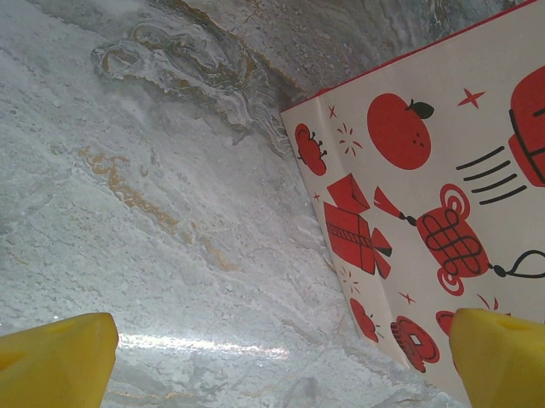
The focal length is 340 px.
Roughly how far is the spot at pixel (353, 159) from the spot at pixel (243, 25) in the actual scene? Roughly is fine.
About 127 millimetres
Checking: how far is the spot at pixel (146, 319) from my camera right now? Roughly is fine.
About 217 millimetres
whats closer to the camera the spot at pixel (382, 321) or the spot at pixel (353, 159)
The spot at pixel (353, 159)
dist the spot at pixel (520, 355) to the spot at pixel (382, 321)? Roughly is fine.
About 187 millimetres
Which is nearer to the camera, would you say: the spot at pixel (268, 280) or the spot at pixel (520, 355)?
The spot at pixel (520, 355)
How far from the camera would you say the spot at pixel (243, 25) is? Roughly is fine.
About 233 millimetres
